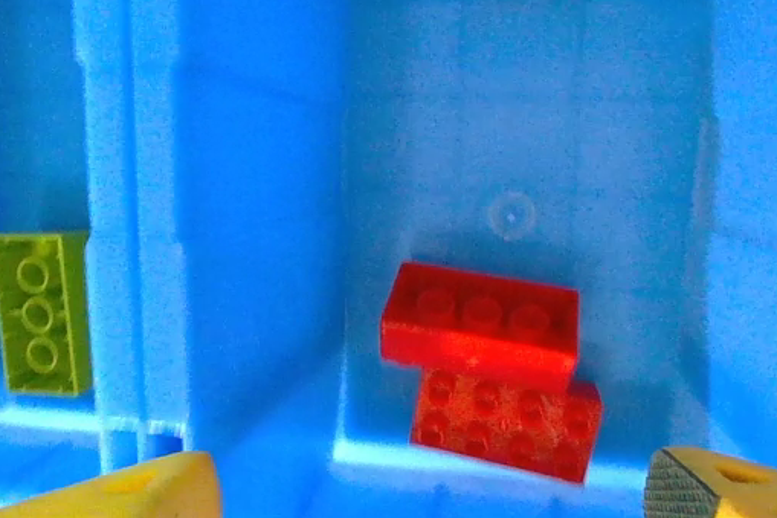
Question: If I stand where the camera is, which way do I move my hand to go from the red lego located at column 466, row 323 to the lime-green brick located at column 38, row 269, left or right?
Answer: Left

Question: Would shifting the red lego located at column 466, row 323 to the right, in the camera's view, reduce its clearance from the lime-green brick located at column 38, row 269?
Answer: No

